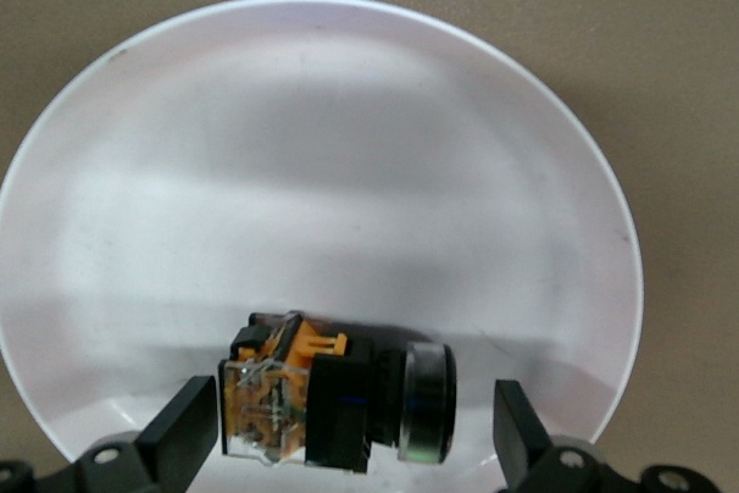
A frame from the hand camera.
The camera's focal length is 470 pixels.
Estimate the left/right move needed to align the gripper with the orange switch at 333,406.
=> Should be 6mm left.
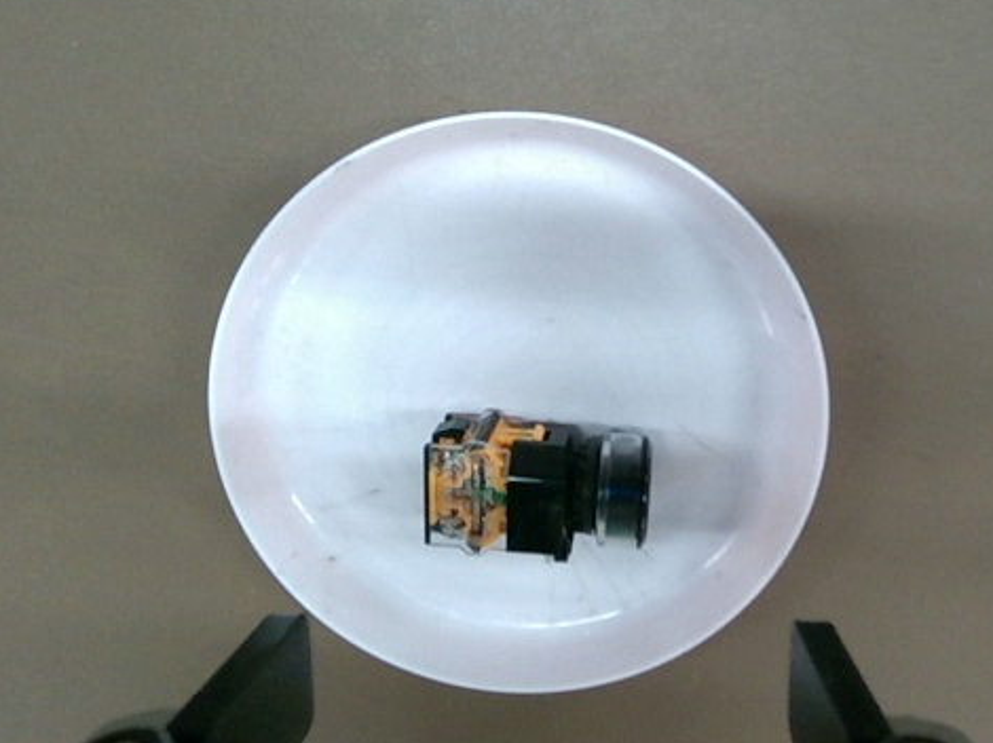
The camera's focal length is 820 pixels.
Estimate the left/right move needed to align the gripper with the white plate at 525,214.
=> Should be 14mm left.
